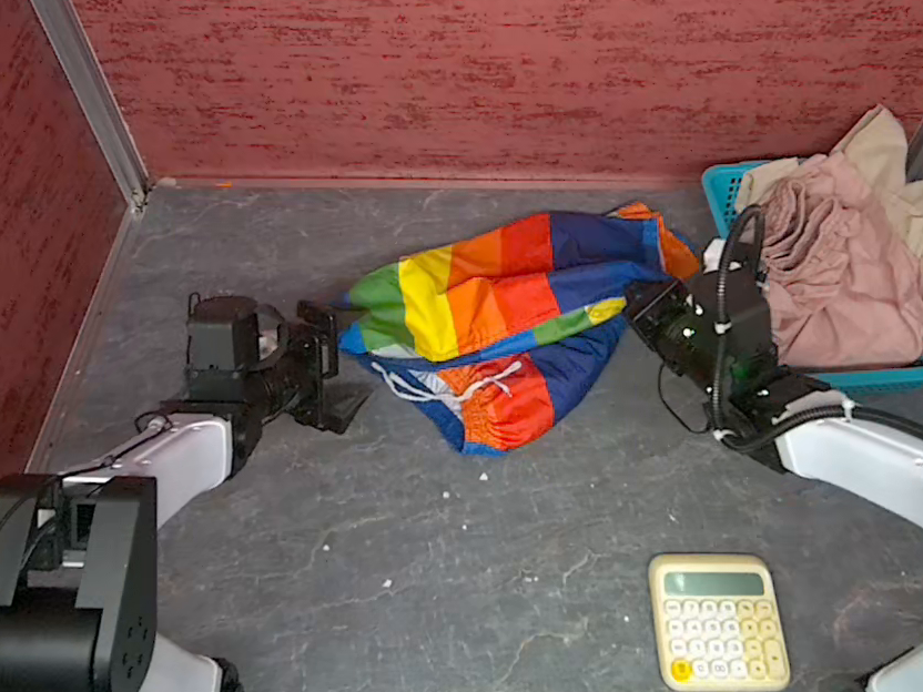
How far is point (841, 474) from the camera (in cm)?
61.1
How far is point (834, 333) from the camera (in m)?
1.016
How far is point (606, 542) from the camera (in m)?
0.893
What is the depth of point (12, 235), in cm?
95.8
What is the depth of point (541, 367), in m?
0.987
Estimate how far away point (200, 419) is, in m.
0.658
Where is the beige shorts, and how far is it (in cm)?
(878, 148), 113.2 cm
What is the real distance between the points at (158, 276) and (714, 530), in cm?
80.8
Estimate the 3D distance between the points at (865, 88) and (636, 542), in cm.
71.3
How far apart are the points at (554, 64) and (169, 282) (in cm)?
61.7
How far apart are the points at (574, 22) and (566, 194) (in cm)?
28.6
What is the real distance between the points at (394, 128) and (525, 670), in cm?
74.5
